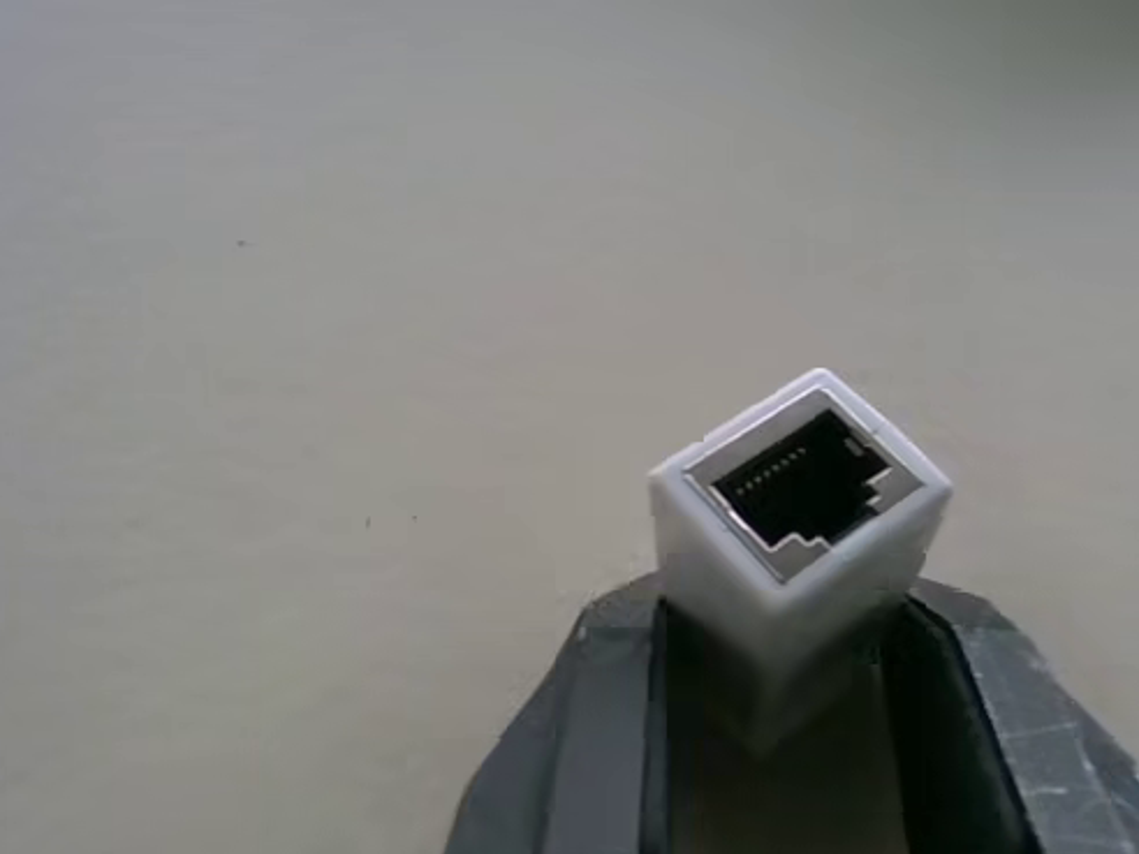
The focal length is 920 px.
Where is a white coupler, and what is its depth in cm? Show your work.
Pixel: (797, 519)
Edge pixels: (697, 619), (919, 449)
Apparent size = √((919 - 697)² + (619 - 449)²) = 280 px
Physical size ≈ 2.4 cm
Depth = focal length × physical size / apparent size = 920 × 2.4 / 280 = 7.9 cm
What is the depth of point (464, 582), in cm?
10.7
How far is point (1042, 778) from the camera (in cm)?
6.3
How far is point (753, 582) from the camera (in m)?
0.071
